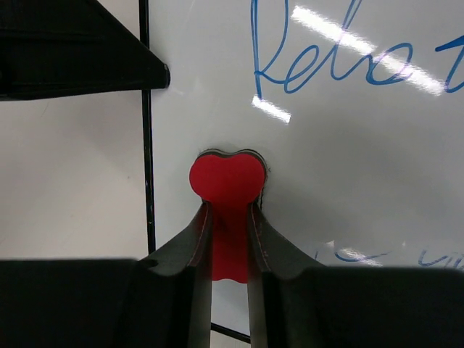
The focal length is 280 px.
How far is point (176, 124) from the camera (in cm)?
16.6
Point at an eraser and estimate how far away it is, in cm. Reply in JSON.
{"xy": [228, 182], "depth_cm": 14.3}
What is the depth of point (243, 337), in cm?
20.1
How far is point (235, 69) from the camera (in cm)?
15.1
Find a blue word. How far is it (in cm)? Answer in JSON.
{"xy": [335, 75], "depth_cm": 13.5}
